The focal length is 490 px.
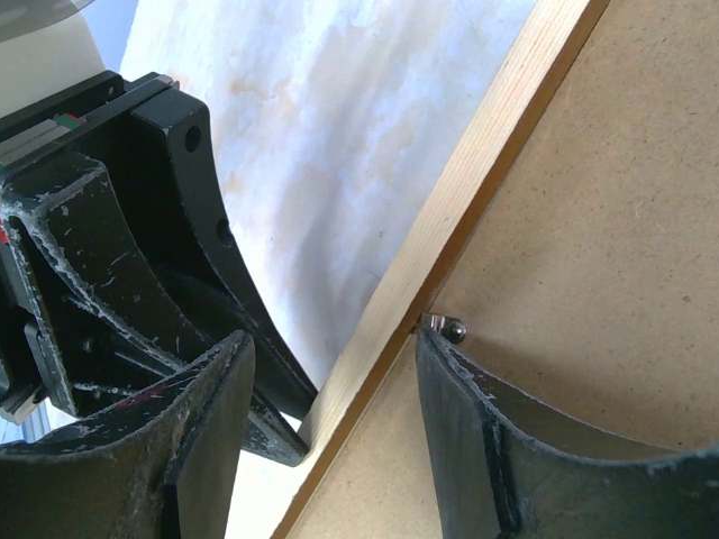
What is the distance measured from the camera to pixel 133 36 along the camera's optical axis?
0.442m

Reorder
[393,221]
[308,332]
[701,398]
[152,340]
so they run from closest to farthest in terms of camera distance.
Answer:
[701,398] < [152,340] < [393,221] < [308,332]

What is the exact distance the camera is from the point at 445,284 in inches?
5.92

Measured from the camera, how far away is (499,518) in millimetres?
74

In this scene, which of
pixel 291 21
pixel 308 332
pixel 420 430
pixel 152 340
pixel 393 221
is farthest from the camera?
pixel 291 21

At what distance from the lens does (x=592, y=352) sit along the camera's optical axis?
121 millimetres

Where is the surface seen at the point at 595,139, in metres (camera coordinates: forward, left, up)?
(0.125, -0.061, 0.033)

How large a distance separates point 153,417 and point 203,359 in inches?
1.33

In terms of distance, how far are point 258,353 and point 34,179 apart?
0.285 ft

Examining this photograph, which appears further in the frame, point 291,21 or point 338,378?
point 291,21

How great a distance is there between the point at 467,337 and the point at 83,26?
0.132 m

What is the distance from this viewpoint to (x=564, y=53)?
126mm

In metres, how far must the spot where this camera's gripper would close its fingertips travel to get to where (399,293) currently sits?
0.024

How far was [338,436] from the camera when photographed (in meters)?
0.169

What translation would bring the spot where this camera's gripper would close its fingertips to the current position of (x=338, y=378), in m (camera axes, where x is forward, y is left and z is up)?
(0.018, 0.000, -0.016)

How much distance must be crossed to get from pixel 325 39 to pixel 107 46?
35.4 centimetres

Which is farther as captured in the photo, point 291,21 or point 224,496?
point 291,21

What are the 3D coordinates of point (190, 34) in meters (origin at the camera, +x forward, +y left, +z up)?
(0.344, 0.121, 0.169)

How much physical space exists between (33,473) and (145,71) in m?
0.437

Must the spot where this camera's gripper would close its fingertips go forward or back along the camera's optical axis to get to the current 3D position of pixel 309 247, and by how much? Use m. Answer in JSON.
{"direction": "forward", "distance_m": 0.068}

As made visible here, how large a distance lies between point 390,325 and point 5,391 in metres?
0.122

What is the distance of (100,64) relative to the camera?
0.129 metres

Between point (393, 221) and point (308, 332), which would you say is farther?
point (308, 332)

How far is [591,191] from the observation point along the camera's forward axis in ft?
0.410

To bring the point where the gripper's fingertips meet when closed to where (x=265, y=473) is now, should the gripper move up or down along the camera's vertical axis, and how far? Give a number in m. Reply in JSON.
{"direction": "down", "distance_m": 0.072}

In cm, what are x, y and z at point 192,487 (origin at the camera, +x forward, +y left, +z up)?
(8.7, 3.0, -4.0)

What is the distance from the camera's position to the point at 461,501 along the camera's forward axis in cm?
9.8
